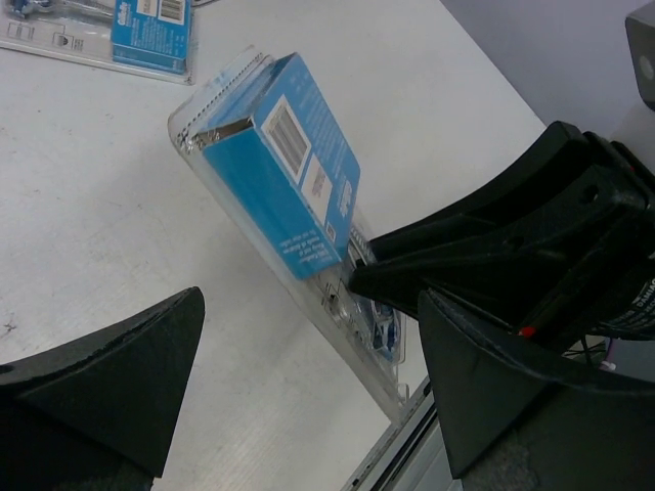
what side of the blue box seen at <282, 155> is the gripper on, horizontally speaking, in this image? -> right
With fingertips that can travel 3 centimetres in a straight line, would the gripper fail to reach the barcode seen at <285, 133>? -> Yes
